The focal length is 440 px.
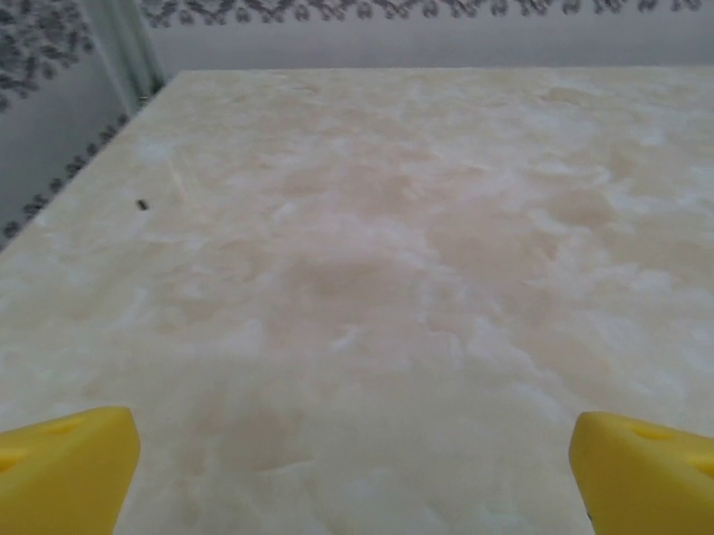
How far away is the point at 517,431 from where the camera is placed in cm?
16.9

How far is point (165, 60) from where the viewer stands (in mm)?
450

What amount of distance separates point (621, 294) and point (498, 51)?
283 millimetres

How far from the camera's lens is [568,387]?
0.588 ft

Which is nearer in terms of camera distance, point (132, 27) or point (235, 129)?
point (235, 129)

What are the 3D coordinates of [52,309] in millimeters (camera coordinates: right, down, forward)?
(-159, 20, 233)

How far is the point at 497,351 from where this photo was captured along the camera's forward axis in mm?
193

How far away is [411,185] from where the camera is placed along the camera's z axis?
280mm

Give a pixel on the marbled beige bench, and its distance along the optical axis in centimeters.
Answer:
(357, 246), 24.6 centimeters

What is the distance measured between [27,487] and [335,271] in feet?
0.582

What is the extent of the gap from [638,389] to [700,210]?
0.133 m

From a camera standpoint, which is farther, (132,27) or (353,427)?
(132,27)

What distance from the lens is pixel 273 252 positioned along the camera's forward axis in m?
0.249

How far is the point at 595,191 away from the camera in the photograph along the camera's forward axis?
10.30 inches

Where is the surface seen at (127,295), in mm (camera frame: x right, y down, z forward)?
(-120, 13, 235)

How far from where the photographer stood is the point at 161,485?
167 mm

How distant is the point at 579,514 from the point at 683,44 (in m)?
0.410

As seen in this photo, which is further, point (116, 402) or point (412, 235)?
point (412, 235)
